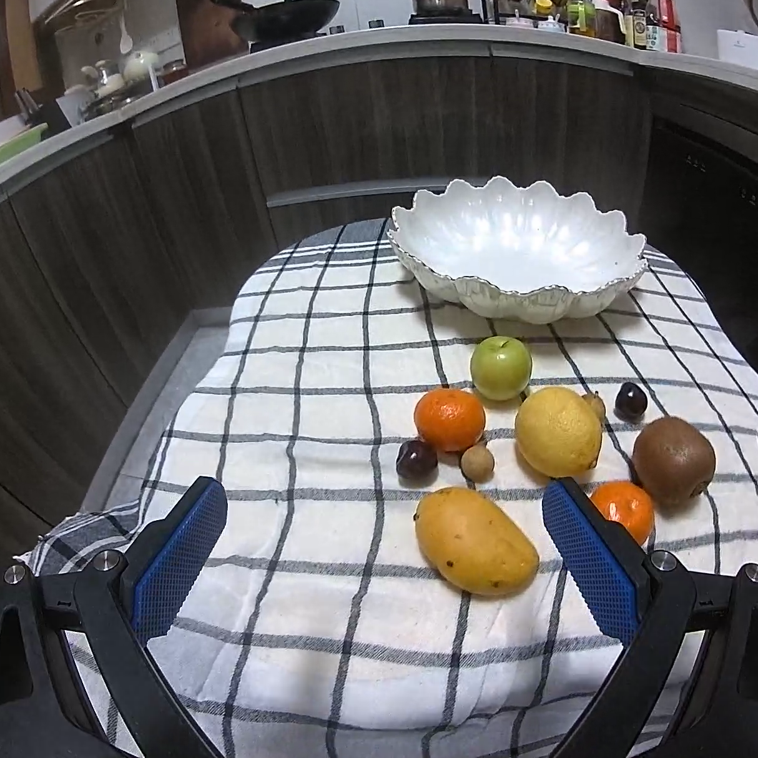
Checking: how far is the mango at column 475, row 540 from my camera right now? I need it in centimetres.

17.9 cm.

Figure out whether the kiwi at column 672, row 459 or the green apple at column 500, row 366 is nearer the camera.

The kiwi.

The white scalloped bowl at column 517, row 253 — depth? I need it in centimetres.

44.3 cm.

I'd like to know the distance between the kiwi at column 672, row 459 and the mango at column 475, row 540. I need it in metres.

0.135 m.

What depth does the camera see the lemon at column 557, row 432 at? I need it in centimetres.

20.8 cm.

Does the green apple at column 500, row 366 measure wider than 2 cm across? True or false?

True.

